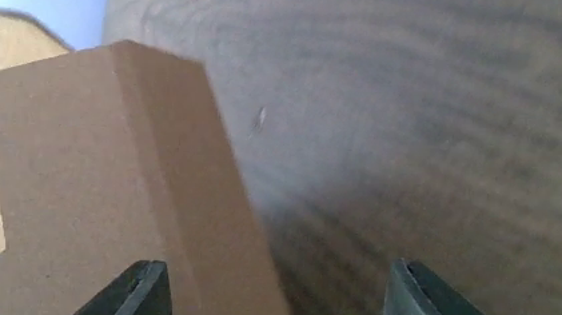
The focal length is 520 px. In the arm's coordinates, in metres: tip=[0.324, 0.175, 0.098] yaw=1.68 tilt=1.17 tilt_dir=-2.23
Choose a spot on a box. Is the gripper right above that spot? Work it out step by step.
Box: pixel (116, 175)
Spot straight below the gripper: (557, 275)
Offset right in the picture ≈ -0.023 m
Offset up in the picture ≈ 0.022 m
Picture right, in the arm's axes = (cos(yaw), sin(yaw)) = (cos(1.68), sin(1.68)) = (-0.109, 0.994)
Picture up, in the arm's axes = (-sin(yaw), cos(yaw)) = (-0.994, -0.109)
Move = offset right × picture right + offset up × picture up = -0.023 × (-0.109, 0.994) + 0.022 × (-0.994, -0.109) = (-0.019, -0.025) m
Goal = tip + move = (0.324, 0.175) + (-0.019, -0.025) = (0.305, 0.150) m
Distance to move = √((-0.019)² + (-0.025)²) = 0.031 m
Lined up (within 0.02 m)? 0.031 ≥ 0.02, so no
